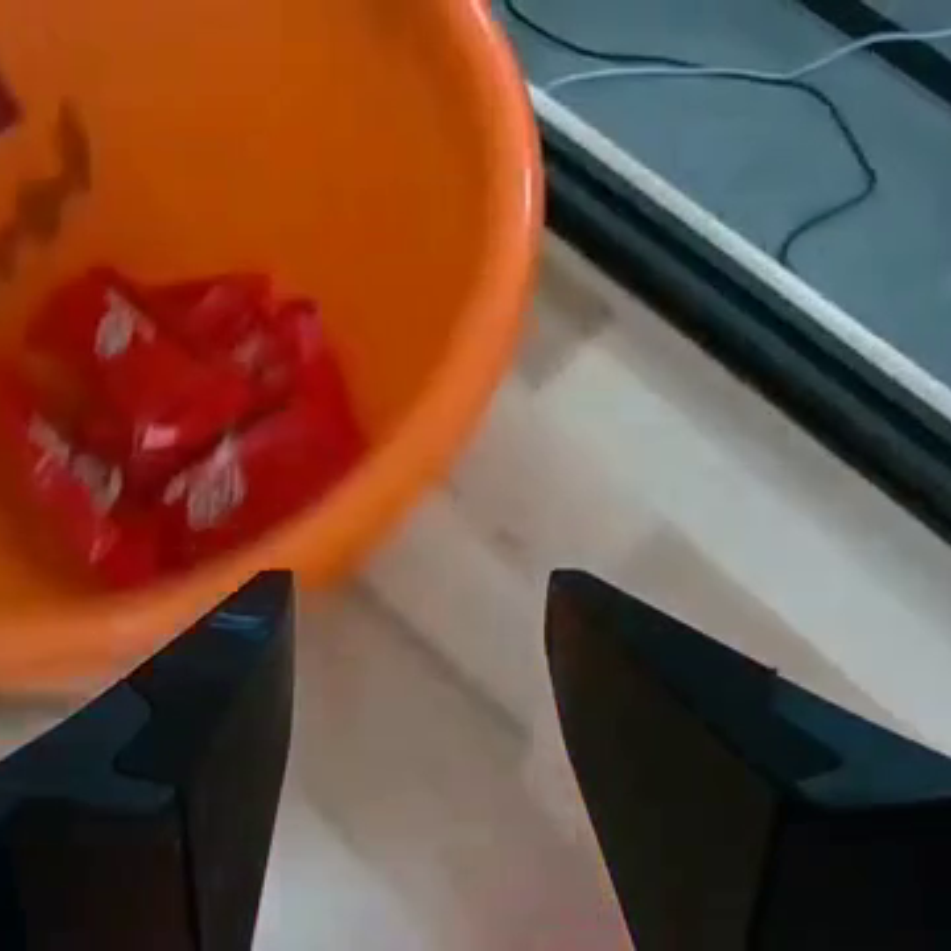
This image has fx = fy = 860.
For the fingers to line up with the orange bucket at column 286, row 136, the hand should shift 0.030 m left.
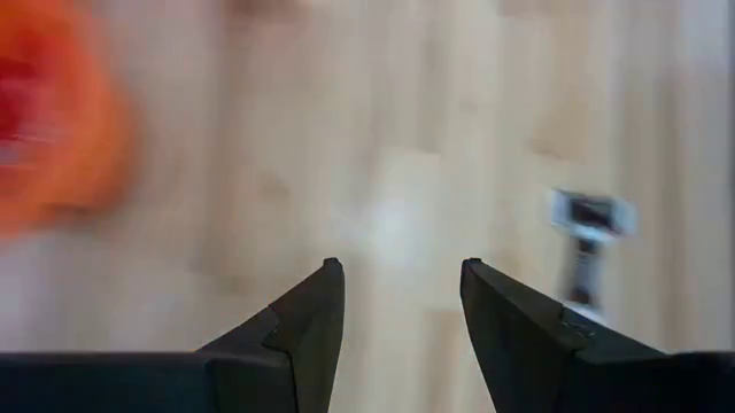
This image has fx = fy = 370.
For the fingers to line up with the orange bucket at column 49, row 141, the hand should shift 0.201 m left.
